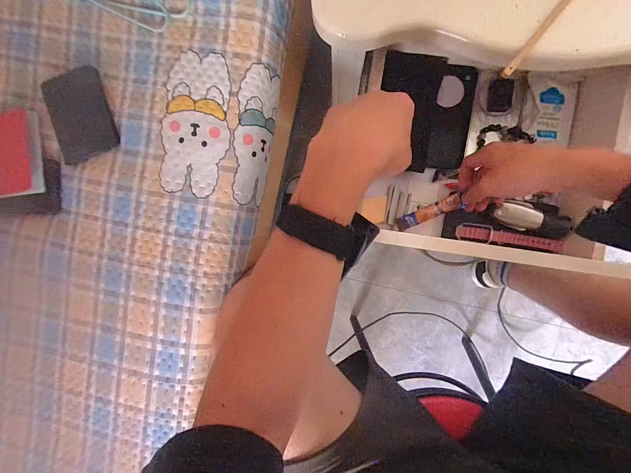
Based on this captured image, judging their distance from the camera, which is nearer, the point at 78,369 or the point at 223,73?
the point at 223,73

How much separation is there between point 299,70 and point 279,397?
0.542 metres

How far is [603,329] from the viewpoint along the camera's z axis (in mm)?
421

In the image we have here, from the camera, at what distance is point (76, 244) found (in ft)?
1.205

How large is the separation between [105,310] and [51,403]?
176 mm

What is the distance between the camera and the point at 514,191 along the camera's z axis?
0.318 m

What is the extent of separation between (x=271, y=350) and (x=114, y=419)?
0.356m

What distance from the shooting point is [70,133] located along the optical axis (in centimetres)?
35.7

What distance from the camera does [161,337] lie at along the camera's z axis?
363mm

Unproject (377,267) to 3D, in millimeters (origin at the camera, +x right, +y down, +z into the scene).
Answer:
(179, 91, 801)

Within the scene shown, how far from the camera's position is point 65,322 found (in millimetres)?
377

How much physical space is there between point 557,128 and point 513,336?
1.966 feet

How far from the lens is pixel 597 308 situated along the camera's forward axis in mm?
426

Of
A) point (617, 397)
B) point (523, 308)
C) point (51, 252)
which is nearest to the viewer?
point (617, 397)

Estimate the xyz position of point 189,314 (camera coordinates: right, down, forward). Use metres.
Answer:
(-0.164, 0.102, 0.360)

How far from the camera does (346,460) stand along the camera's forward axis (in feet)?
0.947

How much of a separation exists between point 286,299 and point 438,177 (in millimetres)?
368

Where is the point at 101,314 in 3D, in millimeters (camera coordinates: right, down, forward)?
(-290, 105, 373)

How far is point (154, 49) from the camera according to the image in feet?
1.128

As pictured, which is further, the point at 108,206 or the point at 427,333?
the point at 427,333

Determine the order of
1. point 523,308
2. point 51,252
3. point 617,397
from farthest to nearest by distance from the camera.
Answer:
1. point 523,308
2. point 51,252
3. point 617,397

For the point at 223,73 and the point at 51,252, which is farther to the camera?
the point at 51,252

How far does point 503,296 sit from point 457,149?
0.547 meters
